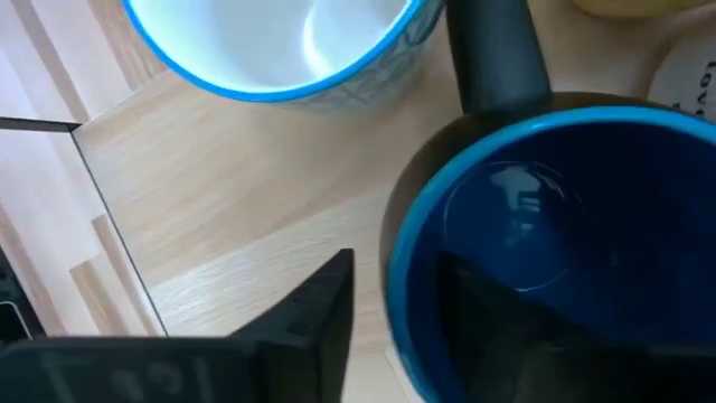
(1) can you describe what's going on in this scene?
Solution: a black gripper is reaching over a light wooden surface, with its jaws around the rim of a dark cup that's blue inside. another cup with a white inside and a blue rim sits nearby. parts of a yellowish item and a white one with dark lettering show at the edge of the view.
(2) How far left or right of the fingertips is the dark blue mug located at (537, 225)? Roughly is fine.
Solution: Something like 56 millimeters right.
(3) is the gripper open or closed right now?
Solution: it's open
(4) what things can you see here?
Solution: two cups, part of a white item with lettering, a yellowish item, wooden surface, gripper
